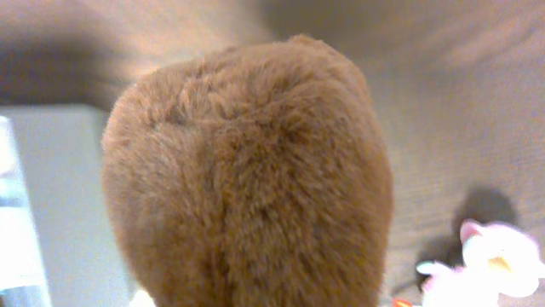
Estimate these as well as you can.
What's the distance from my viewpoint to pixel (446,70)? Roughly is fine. 25 cm
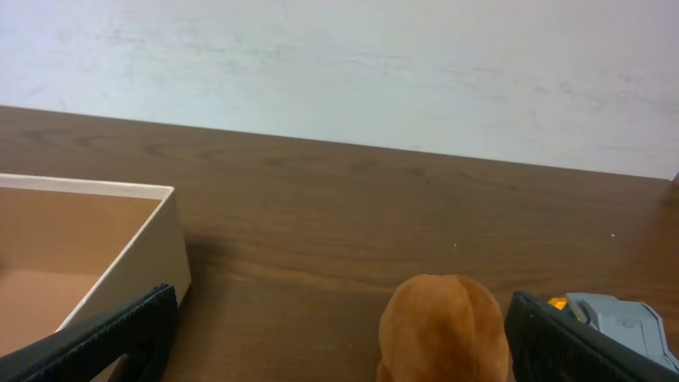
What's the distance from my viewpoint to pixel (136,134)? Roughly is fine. 58 cm
